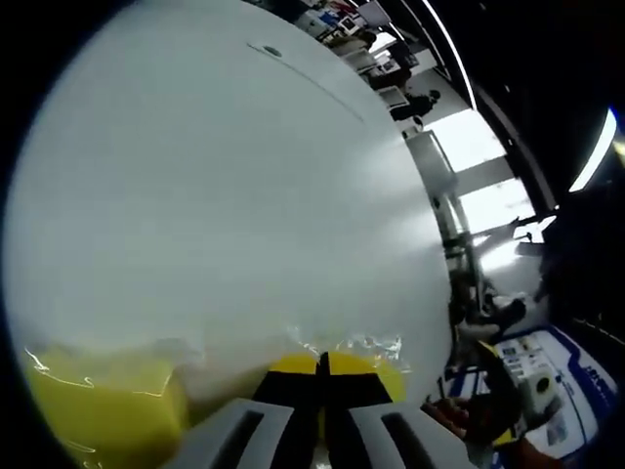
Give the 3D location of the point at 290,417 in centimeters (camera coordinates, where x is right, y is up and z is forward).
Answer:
(-1.1, -5.3, 5.2)

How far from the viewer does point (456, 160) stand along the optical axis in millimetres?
3730

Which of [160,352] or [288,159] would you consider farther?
[288,159]

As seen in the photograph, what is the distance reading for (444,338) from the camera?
1.381ft

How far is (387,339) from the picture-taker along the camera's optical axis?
0.214 meters

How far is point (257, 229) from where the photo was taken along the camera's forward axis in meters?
0.131

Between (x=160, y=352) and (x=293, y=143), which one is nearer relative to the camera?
(x=160, y=352)

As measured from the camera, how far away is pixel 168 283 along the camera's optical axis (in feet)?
0.268

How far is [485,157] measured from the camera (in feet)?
10.616

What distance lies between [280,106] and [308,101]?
7.5cm

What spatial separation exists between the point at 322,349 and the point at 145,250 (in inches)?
5.28

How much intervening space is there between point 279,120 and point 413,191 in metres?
0.442

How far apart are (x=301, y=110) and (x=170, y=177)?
0.630 feet

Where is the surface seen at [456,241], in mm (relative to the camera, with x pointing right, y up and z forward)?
(573, 61, 759)

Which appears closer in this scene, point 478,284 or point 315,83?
point 315,83

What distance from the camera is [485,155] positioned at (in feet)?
10.597

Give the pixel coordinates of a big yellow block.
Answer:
(103,415)

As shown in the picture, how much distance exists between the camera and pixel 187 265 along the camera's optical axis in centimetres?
9.2
